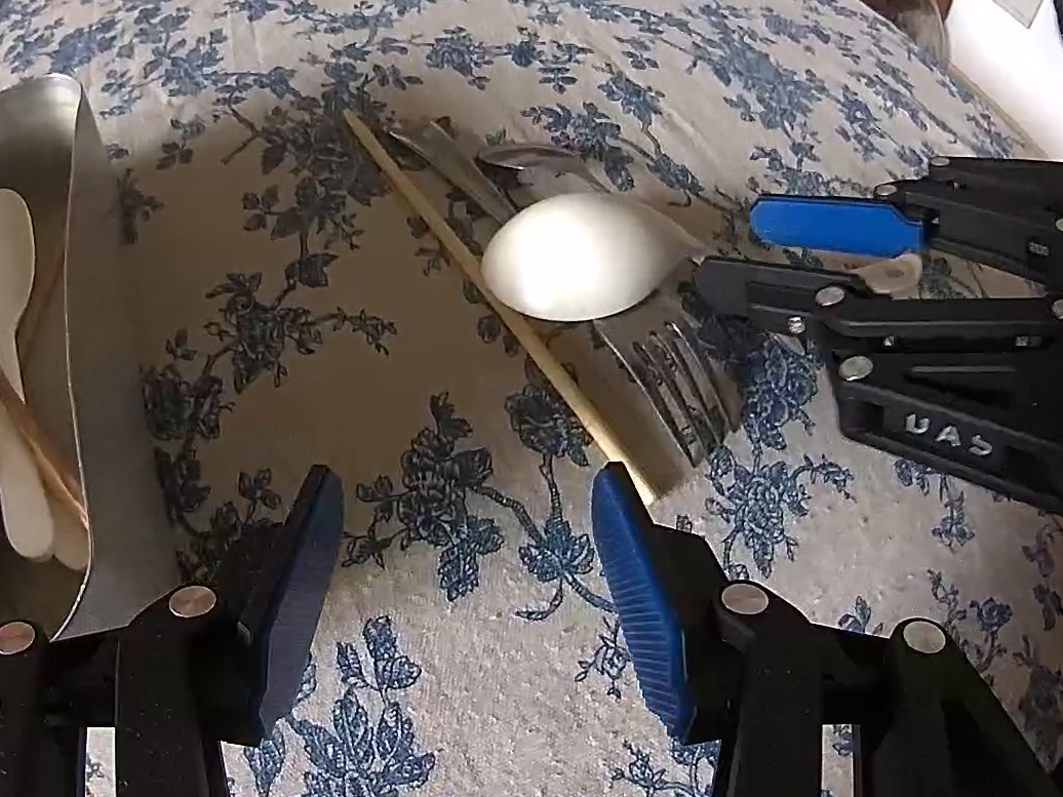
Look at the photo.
What is the longest measurement of the white spoon at (576, 255)? approx. 58 mm
How wide must the gripper open to fit around the white spoon at (576, 255)? approx. 40 mm
i need the depth for the white spoon at (576, 255) approx. 180 mm
How far from the camera would you say the table cloth is? approx. 119 mm
